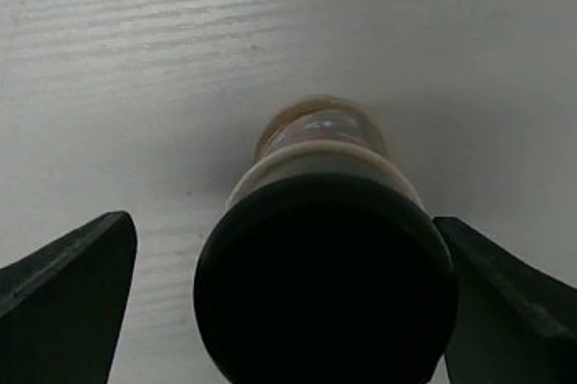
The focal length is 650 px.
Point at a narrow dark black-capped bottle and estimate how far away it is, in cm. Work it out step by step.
Location: (324, 295)
Endpoints: (202, 340), (422, 207)
Apparent size = √((422 - 202)² + (340 - 207)²) = 257 px
True size ≈ 3.9 cm
Depth = focal length × true size / apparent size = 650 × 3.9 / 257 = 9.9 cm
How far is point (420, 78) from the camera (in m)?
0.192
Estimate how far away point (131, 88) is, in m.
0.194
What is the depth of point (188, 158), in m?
0.198
